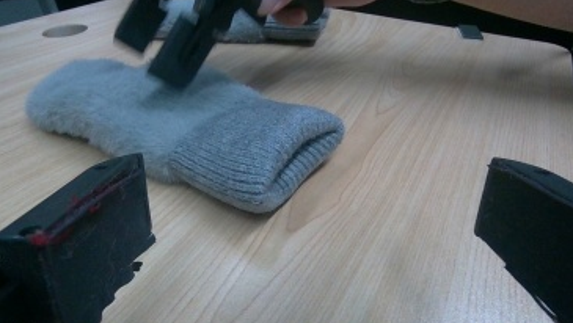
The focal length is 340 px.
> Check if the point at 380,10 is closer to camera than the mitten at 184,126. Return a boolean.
False
